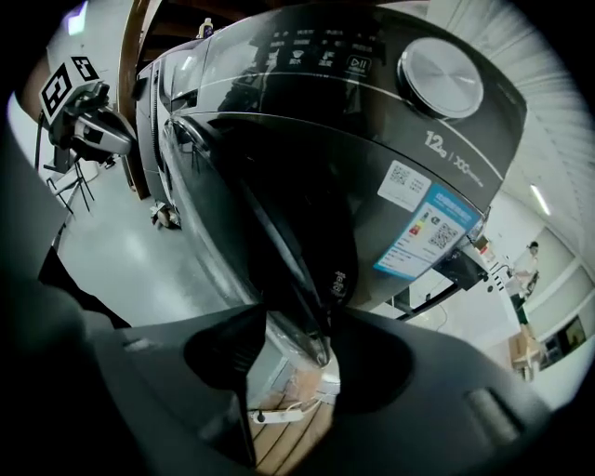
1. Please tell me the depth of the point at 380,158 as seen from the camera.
98 millimeters.
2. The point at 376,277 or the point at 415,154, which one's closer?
The point at 415,154.
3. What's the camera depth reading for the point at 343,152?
108 millimeters.
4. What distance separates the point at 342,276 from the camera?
199 millimeters.
